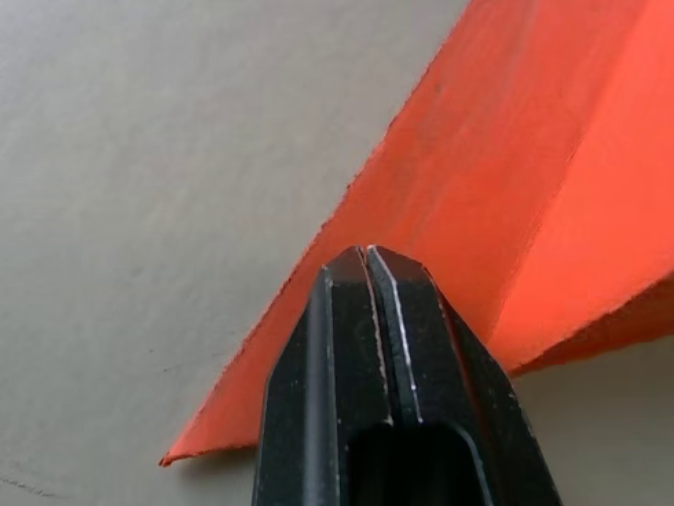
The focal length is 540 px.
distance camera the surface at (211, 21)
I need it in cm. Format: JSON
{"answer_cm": 13.8}
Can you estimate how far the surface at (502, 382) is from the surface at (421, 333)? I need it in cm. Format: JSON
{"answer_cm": 1.2}
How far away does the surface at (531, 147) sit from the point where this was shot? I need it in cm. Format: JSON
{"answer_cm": 11.7}
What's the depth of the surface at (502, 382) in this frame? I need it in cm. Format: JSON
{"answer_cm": 6.8}
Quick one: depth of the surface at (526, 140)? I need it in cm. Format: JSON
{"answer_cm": 11.7}
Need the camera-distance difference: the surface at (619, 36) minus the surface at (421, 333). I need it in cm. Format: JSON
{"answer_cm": 6.0}
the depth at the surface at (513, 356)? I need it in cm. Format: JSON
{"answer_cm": 9.3}
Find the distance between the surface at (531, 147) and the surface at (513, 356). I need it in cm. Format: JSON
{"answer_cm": 4.8}
